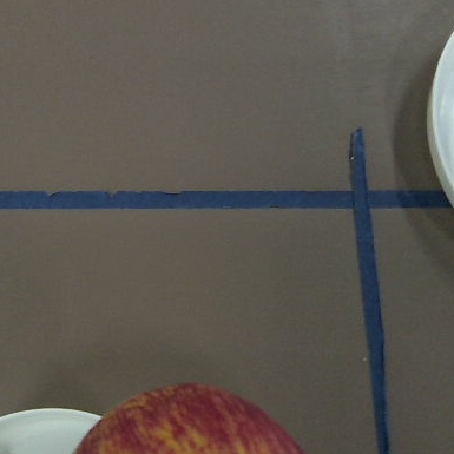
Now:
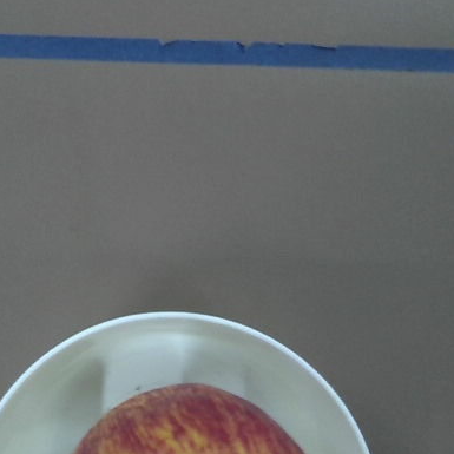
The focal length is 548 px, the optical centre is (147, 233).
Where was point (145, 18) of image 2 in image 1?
[36, 175]
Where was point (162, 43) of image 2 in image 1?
[48, 194]
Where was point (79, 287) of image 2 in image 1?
out of view
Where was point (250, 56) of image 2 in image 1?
[115, 201]
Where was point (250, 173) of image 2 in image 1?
[118, 290]
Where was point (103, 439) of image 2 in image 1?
moved
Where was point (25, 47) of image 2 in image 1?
out of view
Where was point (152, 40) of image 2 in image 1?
[41, 192]
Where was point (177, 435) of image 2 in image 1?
moved
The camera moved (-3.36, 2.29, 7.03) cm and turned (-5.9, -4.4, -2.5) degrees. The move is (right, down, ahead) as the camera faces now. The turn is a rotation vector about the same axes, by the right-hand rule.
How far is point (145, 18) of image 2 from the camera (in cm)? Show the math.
Same point in image 1: (36, 175)
Lens distortion: small
With the camera's turn undone = (36, 175) rotated by (5.9, 4.4, 2.5) degrees = (82, 114)
Shift in y = 114 − 18 = 96 px
Pixels from centre = 114 − 233 = -119 px
Depth = (focal length × move down − pixels from centre × move ahead) ÷ shift = (548 × 2.29 − (-119) × 7.03) ÷ 96 = (1254.92 − (-836.57)) ÷ 96 = 2091.49 ÷ 96 = 21.8 cm
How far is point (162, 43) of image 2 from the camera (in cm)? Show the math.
Same point in image 1: (48, 194)
Lens distortion: small
With the camera's turn undone = (48, 194) rotated by (5.9, 4.4, 2.5) degrees = (93, 134)
Shift in y = 134 − 43 = 91 px
Pixels from centre = 134 − 233 = -99 px
Depth = (focal length × move down − pixels from centre × move ahead) ÷ shift = (548 × 2.29 − (-99) × 7.03) ÷ 91 = (1254.92 − (-695.97)) ÷ 91 = 1950.89 ÷ 91 = 21.4 cm
